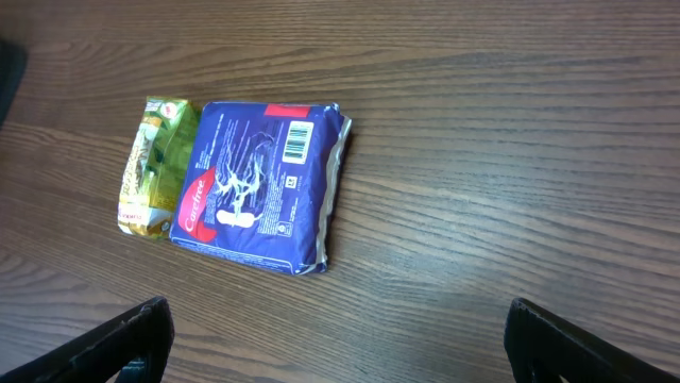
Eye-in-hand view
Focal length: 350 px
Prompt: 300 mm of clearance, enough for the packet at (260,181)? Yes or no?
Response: Yes

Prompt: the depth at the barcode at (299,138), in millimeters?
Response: 258 mm

